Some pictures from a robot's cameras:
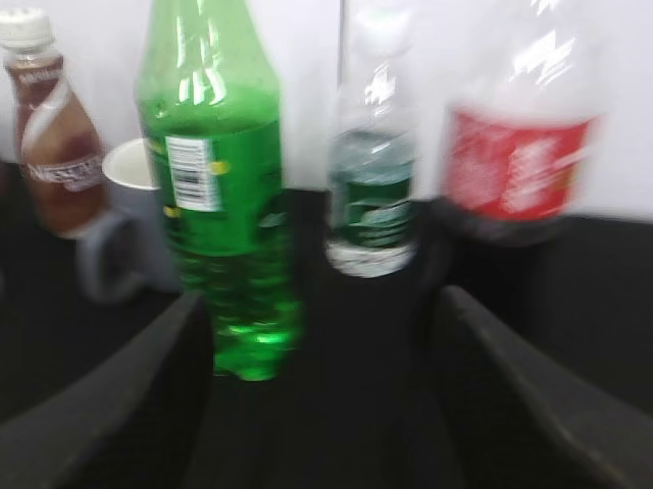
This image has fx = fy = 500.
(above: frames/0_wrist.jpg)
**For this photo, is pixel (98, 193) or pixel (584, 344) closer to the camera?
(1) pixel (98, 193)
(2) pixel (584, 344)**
2

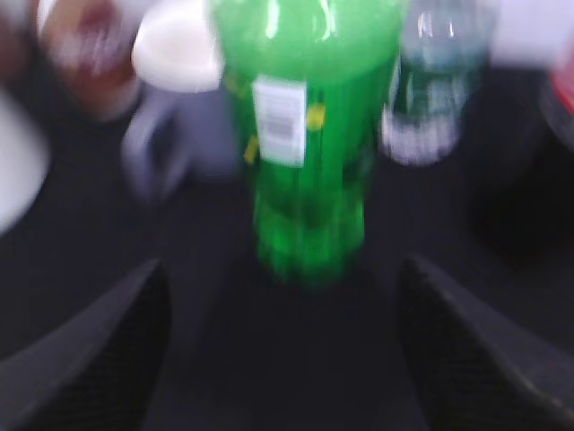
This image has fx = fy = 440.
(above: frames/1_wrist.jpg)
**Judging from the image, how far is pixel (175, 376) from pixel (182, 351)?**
1.2 cm

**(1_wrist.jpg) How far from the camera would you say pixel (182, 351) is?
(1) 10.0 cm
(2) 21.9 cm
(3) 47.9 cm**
2

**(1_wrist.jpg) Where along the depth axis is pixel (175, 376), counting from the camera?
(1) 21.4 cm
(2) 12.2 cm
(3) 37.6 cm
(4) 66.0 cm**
1

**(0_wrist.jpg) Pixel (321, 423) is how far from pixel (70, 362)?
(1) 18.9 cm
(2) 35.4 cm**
1

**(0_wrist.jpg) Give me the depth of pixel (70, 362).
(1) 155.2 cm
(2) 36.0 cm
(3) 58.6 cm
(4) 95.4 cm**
2

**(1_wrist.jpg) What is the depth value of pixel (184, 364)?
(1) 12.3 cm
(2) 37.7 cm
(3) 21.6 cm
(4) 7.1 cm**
3

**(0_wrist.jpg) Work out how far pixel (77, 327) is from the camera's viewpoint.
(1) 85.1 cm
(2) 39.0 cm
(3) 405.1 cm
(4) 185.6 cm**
2

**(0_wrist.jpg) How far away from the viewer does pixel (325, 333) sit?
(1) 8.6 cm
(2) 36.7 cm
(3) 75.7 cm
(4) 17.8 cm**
2

